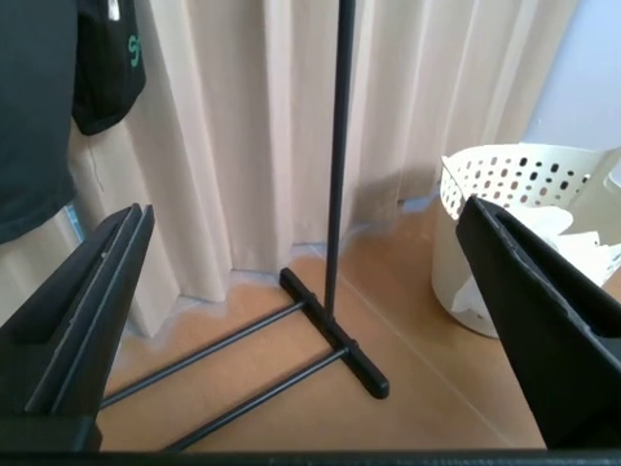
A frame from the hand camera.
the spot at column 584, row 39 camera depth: 1243 mm
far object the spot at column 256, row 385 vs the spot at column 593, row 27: the spot at column 593, row 27
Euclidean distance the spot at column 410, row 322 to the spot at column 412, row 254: 253 mm
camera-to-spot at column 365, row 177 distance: 1188 mm
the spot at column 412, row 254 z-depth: 1250 mm
